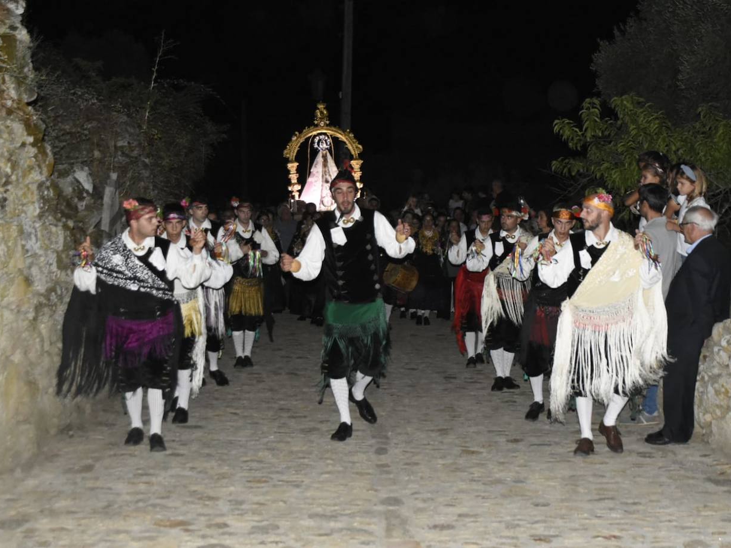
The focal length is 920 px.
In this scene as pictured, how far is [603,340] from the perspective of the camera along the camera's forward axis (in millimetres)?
6394

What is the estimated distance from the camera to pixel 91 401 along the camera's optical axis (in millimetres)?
7320

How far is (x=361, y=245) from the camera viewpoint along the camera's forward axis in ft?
23.2

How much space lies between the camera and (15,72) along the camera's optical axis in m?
6.11

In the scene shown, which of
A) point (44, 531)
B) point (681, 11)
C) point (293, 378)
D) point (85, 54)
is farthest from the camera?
point (85, 54)

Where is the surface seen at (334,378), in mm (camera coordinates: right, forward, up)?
(-242, 7128, -816)

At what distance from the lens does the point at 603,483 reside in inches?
227

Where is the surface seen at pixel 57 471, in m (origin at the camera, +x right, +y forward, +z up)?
(-1.96, 5.88, -1.26)

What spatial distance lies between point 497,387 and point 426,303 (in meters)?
5.02

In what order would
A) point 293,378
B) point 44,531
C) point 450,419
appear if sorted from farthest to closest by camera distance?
point 293,378
point 450,419
point 44,531

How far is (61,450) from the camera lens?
635cm

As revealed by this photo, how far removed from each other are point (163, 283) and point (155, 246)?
267 mm

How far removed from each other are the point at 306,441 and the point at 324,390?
170cm

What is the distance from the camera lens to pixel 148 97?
11503 millimetres

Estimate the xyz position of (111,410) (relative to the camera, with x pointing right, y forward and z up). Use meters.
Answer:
(-2.11, 7.62, -1.13)

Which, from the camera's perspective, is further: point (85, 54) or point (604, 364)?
point (85, 54)

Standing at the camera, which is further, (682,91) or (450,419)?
(682,91)

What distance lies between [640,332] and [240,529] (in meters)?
3.10

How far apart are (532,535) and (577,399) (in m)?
1.95

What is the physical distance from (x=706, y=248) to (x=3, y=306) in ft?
15.7

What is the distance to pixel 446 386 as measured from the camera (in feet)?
29.7

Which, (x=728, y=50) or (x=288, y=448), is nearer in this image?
(x=288, y=448)

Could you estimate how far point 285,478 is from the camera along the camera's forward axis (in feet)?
19.2
